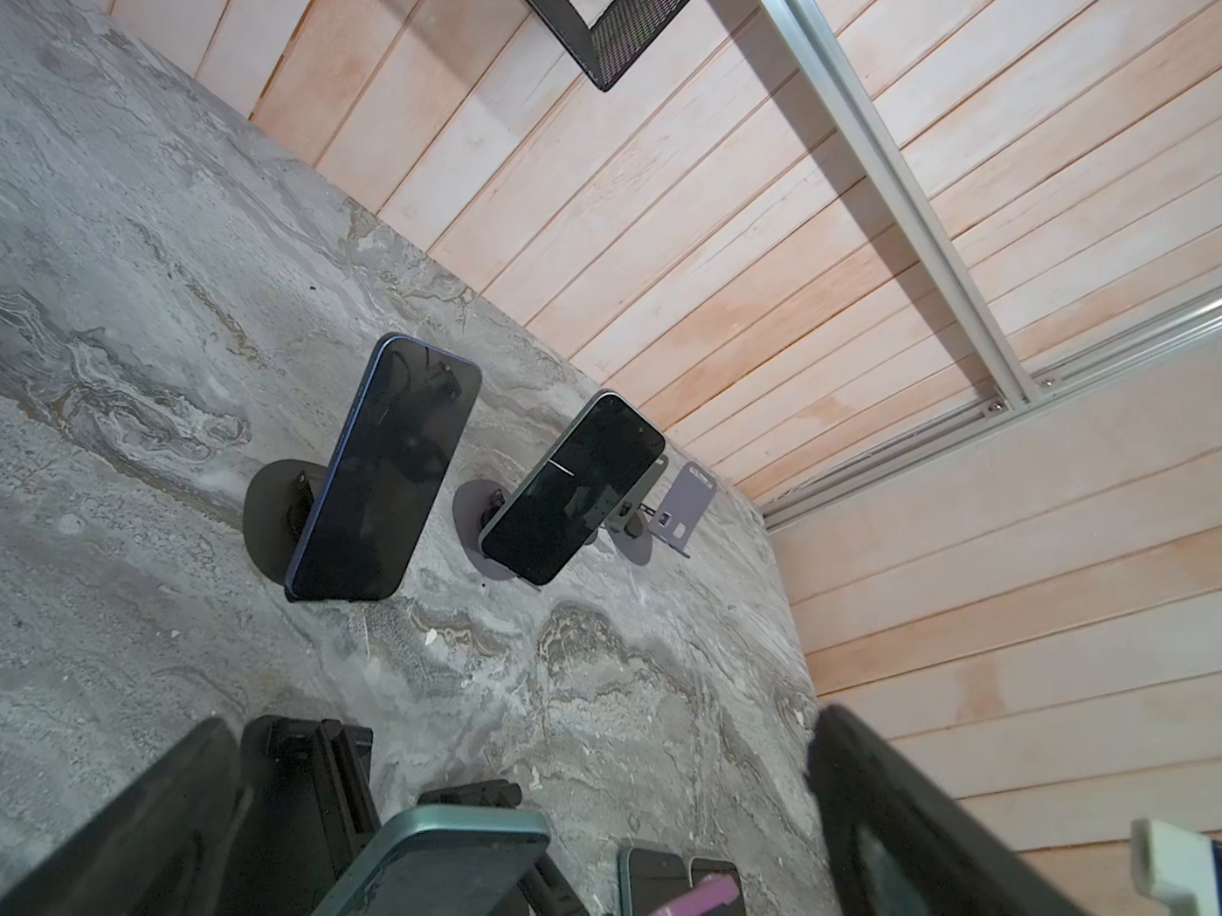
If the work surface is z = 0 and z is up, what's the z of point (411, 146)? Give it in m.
0.066 m.

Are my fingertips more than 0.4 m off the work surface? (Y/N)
N.

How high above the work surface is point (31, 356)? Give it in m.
0.000 m.

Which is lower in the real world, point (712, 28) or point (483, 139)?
Point (483, 139).

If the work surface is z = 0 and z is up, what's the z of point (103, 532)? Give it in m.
0.000 m.

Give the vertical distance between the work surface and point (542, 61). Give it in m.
0.197 m.

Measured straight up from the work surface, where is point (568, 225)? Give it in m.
0.109 m.

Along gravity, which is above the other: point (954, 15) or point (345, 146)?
Point (954, 15).

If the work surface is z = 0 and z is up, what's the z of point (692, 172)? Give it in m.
0.228 m.

